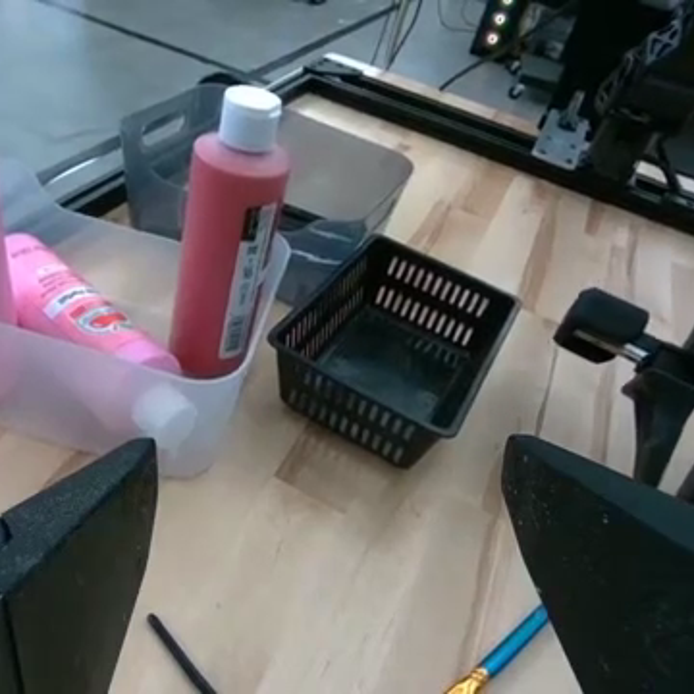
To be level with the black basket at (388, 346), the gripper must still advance 31.0 cm.
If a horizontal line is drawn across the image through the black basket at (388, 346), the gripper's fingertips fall below it.
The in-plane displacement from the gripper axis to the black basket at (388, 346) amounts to 6.6 cm right and 8.7 cm down.
